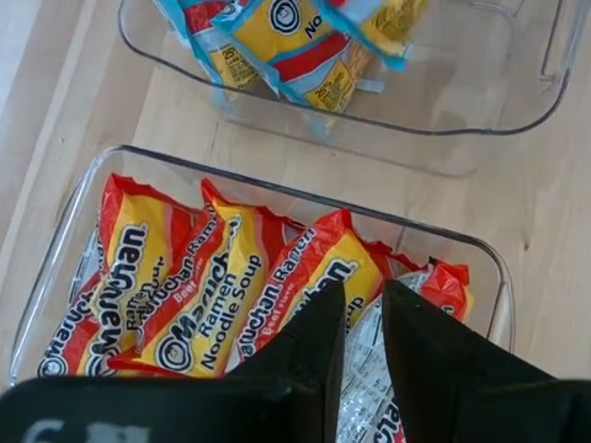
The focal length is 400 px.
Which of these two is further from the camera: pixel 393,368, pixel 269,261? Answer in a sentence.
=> The farther one is pixel 269,261.
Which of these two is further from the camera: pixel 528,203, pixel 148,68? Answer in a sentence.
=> The farther one is pixel 148,68.
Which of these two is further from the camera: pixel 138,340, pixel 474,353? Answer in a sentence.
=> The farther one is pixel 138,340.
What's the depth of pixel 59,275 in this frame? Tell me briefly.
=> Looks like 347 millimetres.
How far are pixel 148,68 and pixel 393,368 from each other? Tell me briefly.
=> 362 millimetres or so.
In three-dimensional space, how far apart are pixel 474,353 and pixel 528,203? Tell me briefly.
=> Around 258 millimetres.
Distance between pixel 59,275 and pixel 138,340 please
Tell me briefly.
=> About 164 millimetres.
